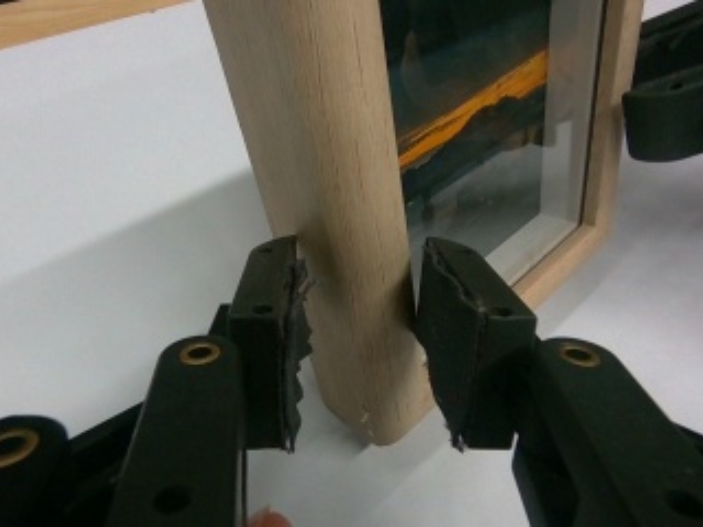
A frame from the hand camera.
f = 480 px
The real-world distance between the surface at (625, 53) and the surface at (679, 198) is approximately 0.122 metres.
Comparing the surface at (679, 198) with the surface at (139, 172), the object at greater depth is the surface at (679, 198).
The segment joining the surface at (614, 183) and the surface at (444, 339) has a length of 0.117 metres.
Seen from the camera, the surface at (625, 53) lies at a depth of 0.134 metres.
Comparing how far the surface at (614, 183) and the surface at (444, 339) are from the camera, the farther is the surface at (614, 183).
Relative to the camera, the surface at (510, 367) sits at a depth of 0.074 metres.
The range from the camera to the surface at (486, 310) is 0.073 metres.
